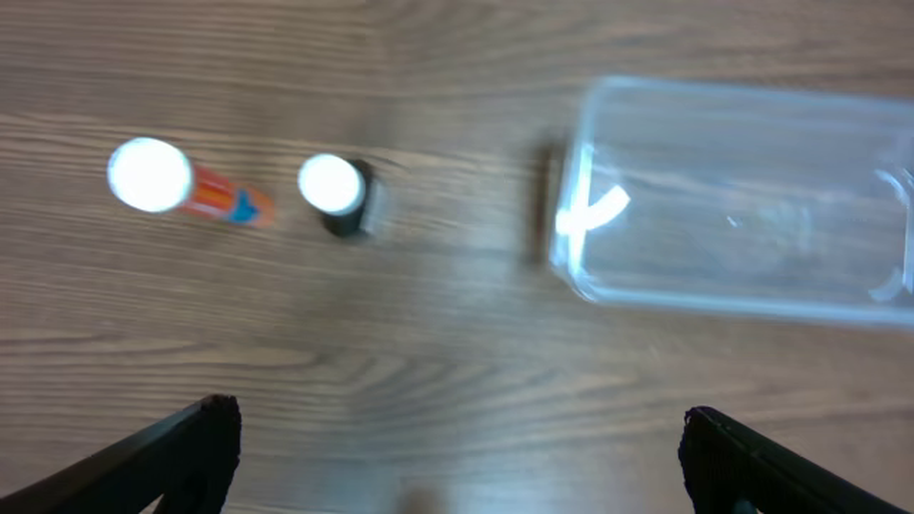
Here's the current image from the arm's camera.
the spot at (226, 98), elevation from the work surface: 0.00 metres.
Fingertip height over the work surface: 0.26 metres.
